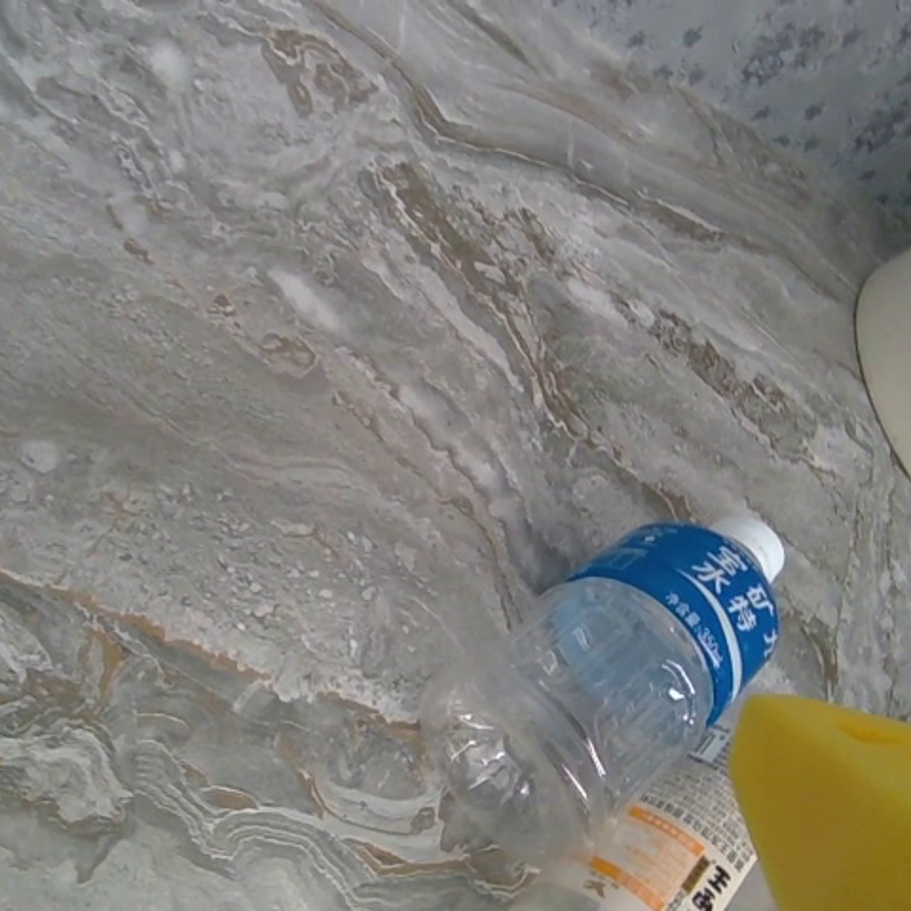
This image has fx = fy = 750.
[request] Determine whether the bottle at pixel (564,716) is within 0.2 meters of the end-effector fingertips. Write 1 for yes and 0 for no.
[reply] 1
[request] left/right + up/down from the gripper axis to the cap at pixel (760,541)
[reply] right by 0.153 meters / down by 0.079 meters
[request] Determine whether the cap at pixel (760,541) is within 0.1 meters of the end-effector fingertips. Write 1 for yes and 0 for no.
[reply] 0
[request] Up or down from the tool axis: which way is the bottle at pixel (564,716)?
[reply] down
